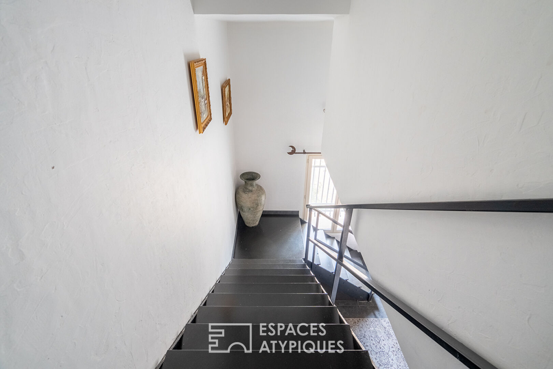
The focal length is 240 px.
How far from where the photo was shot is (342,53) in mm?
2053

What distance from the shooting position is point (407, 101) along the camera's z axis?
1044mm

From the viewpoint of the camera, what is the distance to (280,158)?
4215 mm

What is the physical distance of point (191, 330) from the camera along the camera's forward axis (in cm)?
140

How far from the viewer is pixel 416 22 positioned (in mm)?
960

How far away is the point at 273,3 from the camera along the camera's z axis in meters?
1.70

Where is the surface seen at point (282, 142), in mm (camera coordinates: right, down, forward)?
(106, -699, 4074)

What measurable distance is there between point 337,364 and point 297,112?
336 centimetres

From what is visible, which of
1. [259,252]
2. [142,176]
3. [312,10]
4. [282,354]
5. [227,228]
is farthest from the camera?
[259,252]

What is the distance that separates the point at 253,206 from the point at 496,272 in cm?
348

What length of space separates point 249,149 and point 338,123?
220 centimetres

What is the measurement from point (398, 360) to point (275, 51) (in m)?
3.88

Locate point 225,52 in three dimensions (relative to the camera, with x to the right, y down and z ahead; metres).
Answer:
(-0.65, -1.66, 3.05)

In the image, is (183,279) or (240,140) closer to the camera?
(183,279)

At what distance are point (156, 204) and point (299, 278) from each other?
168 cm

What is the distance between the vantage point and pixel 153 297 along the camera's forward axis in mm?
1078

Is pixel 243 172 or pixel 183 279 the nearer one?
pixel 183 279

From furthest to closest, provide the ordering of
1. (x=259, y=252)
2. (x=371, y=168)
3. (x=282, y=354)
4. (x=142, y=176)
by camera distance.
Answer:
1. (x=259, y=252)
2. (x=371, y=168)
3. (x=282, y=354)
4. (x=142, y=176)

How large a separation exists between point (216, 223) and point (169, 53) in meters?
1.60

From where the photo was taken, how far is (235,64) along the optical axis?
3494mm

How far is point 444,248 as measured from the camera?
2.64 ft

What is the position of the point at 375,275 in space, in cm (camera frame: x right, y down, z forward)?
(57, 52, 139)

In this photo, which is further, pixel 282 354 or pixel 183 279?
pixel 183 279
